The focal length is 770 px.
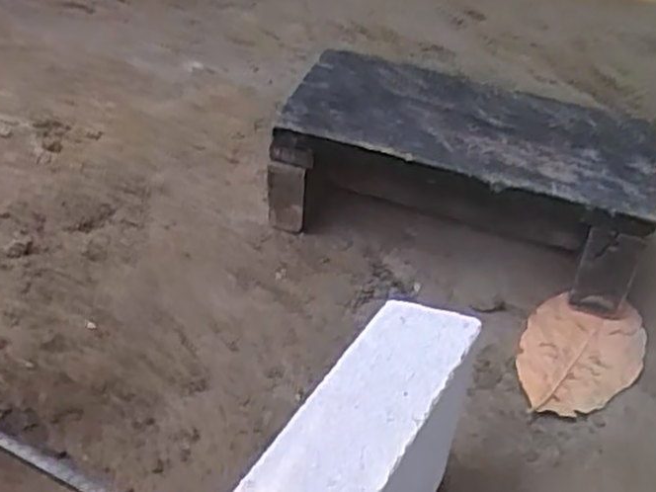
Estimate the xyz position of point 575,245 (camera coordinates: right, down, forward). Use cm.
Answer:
(28.6, -0.1, 87.9)

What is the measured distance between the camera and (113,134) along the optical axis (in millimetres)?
1039

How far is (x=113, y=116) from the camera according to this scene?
1060 millimetres

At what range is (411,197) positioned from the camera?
2.940 ft

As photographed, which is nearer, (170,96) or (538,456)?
(538,456)

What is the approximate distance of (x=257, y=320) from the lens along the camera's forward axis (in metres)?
0.829

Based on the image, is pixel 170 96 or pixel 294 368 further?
pixel 170 96

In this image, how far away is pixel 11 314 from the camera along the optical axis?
79.7 centimetres

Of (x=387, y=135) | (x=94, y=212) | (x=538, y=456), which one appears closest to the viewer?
(x=538, y=456)

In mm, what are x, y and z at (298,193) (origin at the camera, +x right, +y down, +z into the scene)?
(-33, -61, 888)

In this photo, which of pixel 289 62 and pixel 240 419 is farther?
pixel 289 62

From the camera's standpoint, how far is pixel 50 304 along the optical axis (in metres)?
0.797

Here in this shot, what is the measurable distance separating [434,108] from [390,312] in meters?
0.386

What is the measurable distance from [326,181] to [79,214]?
0.290 m

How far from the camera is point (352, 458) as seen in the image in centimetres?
47.7

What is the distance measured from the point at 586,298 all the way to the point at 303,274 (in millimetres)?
318

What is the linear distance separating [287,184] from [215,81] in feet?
1.142

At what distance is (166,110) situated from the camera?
110.9 centimetres

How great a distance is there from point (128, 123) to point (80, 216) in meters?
0.207

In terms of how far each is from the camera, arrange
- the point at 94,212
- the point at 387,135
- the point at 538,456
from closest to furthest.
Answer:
1. the point at 538,456
2. the point at 387,135
3. the point at 94,212

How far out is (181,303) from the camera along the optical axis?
82.8 cm

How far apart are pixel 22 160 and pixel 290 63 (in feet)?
1.480

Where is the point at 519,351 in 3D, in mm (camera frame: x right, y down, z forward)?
(204, 112, 817)
